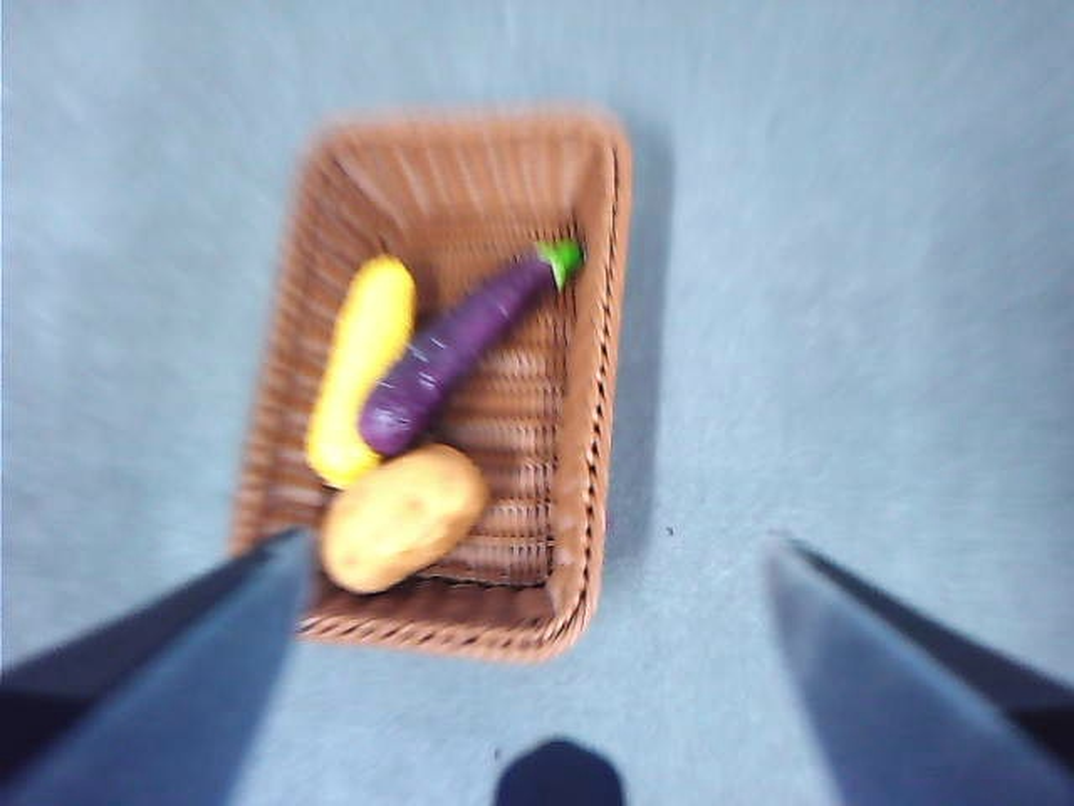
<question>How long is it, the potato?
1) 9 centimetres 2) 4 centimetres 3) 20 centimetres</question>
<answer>1)</answer>
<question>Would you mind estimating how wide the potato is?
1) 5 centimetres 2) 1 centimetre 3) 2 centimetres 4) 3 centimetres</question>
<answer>1)</answer>
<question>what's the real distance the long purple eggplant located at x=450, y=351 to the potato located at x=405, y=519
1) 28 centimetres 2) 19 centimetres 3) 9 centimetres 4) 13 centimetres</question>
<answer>3)</answer>
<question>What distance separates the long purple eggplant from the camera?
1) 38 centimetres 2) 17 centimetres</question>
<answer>1)</answer>
